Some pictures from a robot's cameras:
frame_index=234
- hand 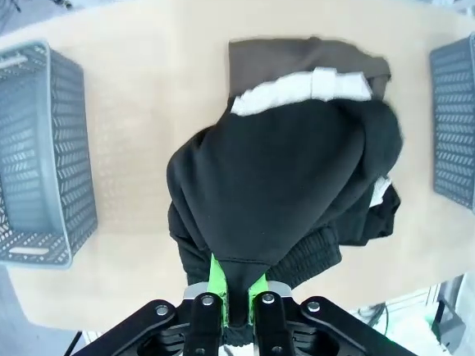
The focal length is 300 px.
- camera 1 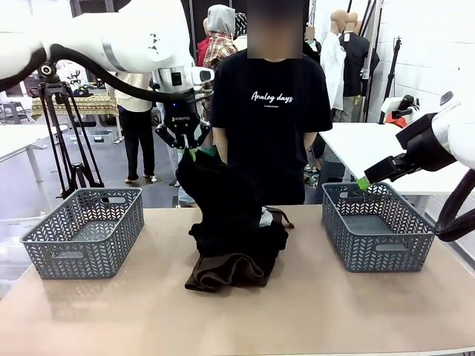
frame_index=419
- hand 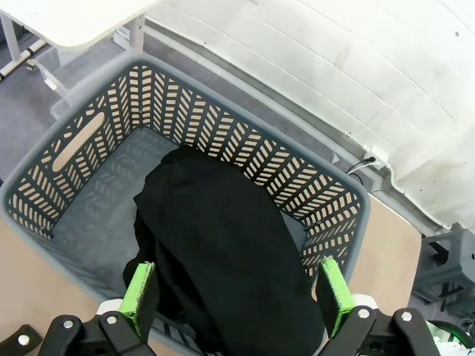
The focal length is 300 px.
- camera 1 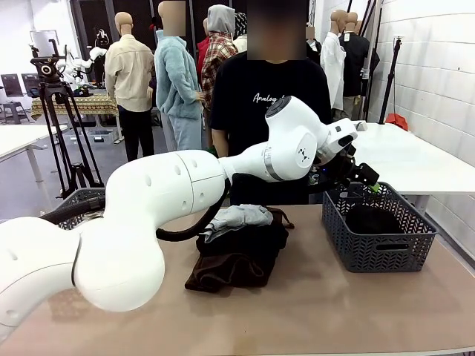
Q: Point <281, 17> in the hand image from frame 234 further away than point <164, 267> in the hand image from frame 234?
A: No
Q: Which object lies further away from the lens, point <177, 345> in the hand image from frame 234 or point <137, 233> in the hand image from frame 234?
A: Point <137, 233> in the hand image from frame 234
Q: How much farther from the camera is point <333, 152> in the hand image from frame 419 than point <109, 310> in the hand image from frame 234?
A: 115.3 centimeters
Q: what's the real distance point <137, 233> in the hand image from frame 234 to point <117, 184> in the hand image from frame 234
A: Roughly 9.0 centimeters
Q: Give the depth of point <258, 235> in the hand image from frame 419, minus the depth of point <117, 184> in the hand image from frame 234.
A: -20.1 centimeters
